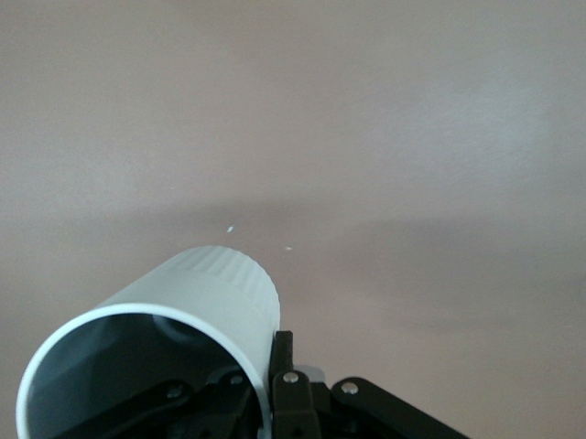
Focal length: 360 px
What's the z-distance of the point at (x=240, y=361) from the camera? The camera sees the point at (x=240, y=361) at a depth of 11.4 cm.
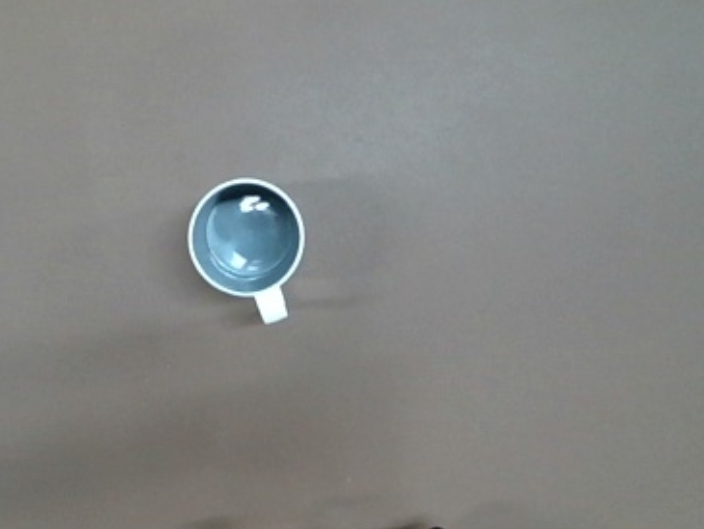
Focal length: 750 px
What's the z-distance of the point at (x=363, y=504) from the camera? The camera sees the point at (x=363, y=504) at a depth of 64.4 cm.
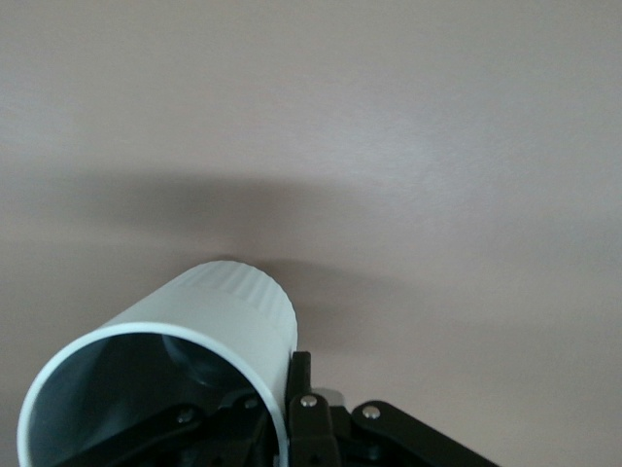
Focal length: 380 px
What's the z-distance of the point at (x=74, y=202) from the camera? The camera sees the point at (x=74, y=202) at a depth of 21.8 cm.
